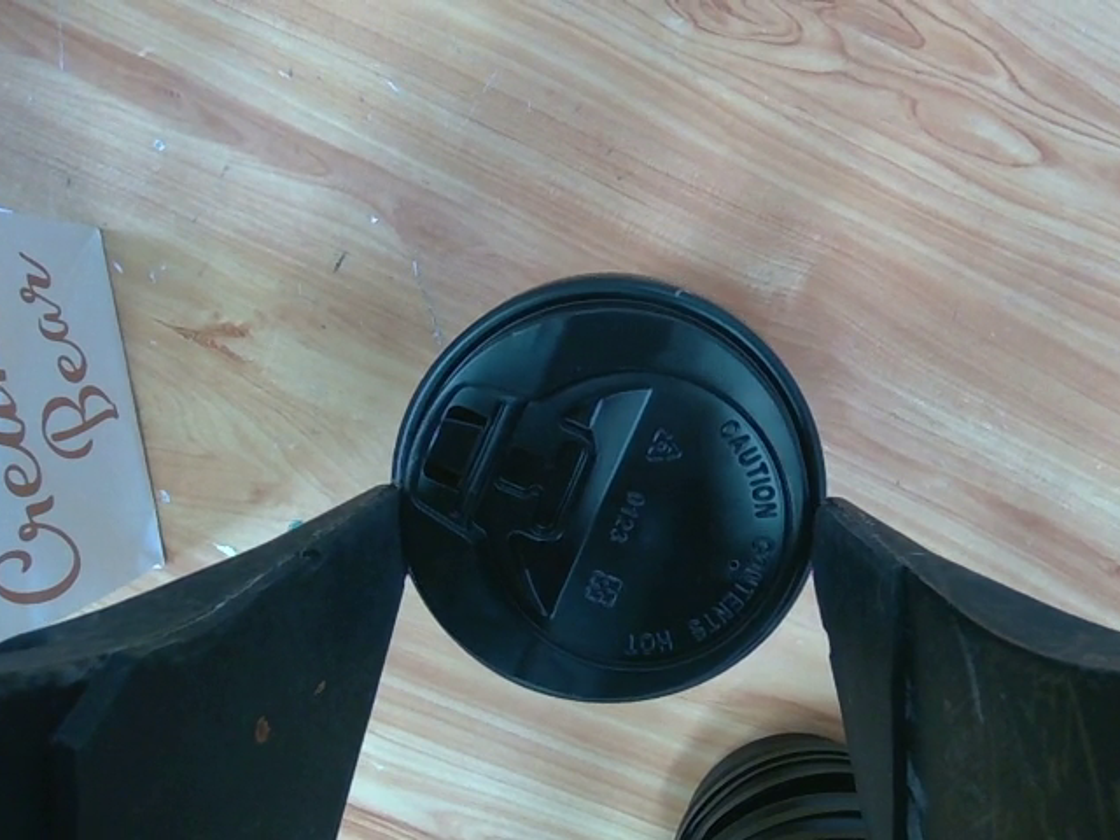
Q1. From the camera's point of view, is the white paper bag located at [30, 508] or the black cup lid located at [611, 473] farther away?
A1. The white paper bag

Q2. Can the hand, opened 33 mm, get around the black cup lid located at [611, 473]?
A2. No

